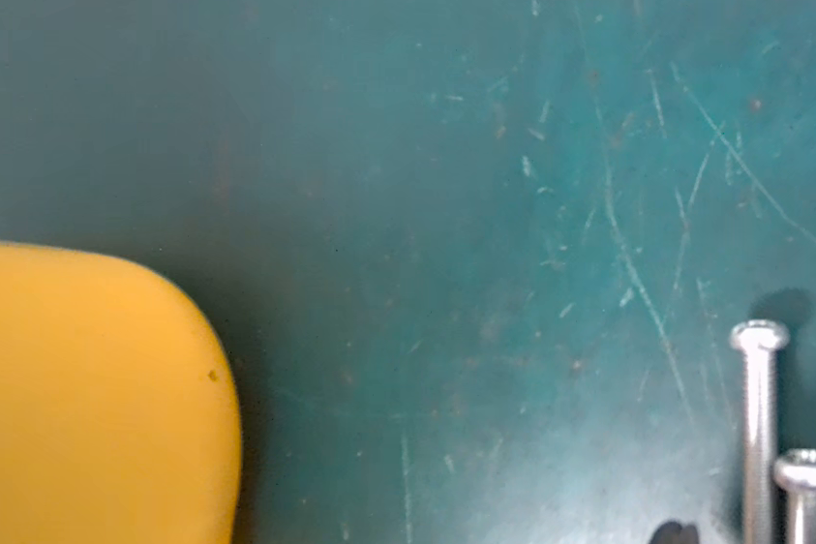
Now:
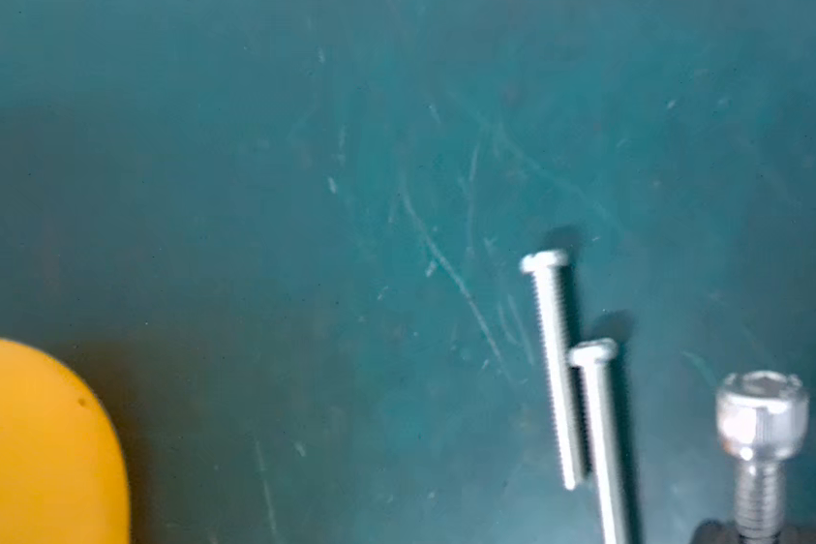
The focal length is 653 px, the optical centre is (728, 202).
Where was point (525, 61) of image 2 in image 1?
[782, 66]
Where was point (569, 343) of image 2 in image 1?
[777, 449]
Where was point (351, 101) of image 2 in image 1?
[561, 70]
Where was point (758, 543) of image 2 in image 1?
moved
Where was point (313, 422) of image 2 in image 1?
[466, 437]
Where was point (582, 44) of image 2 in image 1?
out of view
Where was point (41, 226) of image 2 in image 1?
[217, 136]
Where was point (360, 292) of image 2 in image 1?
[540, 302]
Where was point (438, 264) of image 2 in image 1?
[636, 295]
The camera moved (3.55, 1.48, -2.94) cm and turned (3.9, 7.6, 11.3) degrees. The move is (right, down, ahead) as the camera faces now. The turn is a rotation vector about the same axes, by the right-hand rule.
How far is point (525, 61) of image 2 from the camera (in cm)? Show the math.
In image 1: (782, 66)
Lens distortion: small, but non-square pixels can throw off triangulation
Depth ~ 14.4 cm
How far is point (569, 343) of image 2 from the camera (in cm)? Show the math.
In image 1: (777, 449)
Lens distortion: small, but non-square pixels can throw off triangulation
Depth ~ 13.3 cm
